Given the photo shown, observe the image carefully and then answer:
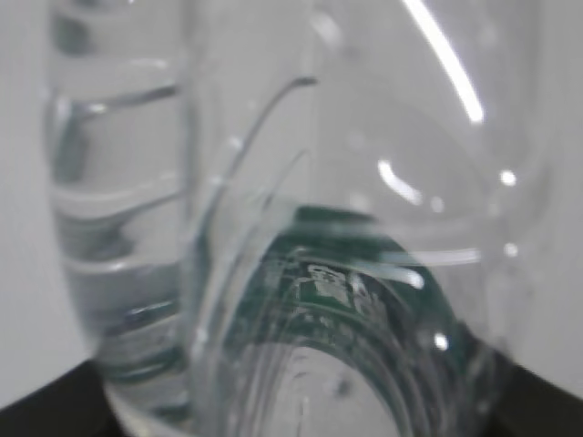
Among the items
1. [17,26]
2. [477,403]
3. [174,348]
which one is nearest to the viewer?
[477,403]

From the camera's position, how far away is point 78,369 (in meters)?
0.078

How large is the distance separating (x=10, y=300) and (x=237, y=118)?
22.5 centimetres

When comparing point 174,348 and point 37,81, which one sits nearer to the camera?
point 174,348

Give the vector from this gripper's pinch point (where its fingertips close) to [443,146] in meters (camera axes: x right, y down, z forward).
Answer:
(0.114, -0.068, 0.216)

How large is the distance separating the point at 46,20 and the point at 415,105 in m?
0.283

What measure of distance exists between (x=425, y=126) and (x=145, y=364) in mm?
297

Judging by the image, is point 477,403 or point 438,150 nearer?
point 477,403

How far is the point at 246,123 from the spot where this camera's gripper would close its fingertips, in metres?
0.234

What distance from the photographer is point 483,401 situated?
67mm

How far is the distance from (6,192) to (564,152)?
15.90 inches

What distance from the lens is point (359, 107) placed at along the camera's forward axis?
33.4 cm

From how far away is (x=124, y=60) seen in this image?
0.341 meters

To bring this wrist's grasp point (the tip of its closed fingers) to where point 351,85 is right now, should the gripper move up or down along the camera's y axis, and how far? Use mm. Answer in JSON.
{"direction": "up", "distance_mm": 112}

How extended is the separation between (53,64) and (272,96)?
6.76 inches

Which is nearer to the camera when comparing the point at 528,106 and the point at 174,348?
the point at 174,348

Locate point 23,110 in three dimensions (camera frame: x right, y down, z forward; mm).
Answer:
(-201, -68, 335)

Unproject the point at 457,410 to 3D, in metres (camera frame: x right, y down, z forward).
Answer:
(0.027, 0.034, 0.074)

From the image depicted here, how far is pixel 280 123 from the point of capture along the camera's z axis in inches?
13.12

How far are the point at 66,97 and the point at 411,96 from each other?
0.868 ft

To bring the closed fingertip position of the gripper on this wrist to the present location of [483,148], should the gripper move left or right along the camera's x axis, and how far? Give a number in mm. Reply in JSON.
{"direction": "right", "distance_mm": 143}

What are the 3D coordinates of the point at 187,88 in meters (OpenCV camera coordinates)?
(-0.081, -0.086, 0.340)

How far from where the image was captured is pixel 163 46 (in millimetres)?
334

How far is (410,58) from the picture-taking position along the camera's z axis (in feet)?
1.074

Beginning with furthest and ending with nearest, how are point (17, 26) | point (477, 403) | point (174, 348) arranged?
point (17, 26) > point (174, 348) > point (477, 403)

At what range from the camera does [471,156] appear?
1.106 ft

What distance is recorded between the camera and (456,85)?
1.078 feet
